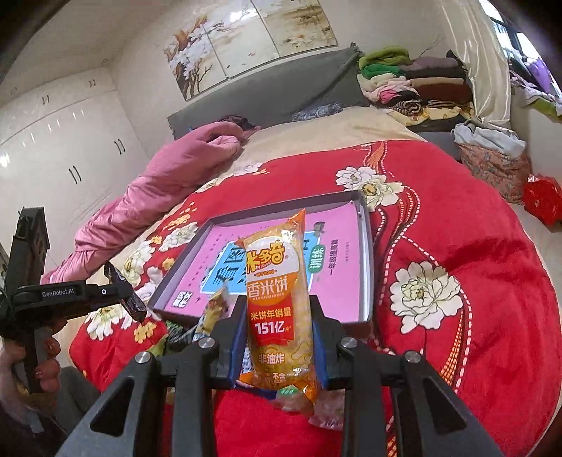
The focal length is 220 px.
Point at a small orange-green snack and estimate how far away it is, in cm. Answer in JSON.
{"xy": [280, 322], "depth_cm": 9.9}
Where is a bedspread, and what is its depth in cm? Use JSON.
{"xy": [430, 202], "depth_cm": 25.9}
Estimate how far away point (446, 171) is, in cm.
30.4
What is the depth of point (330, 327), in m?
0.089
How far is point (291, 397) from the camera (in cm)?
13.8
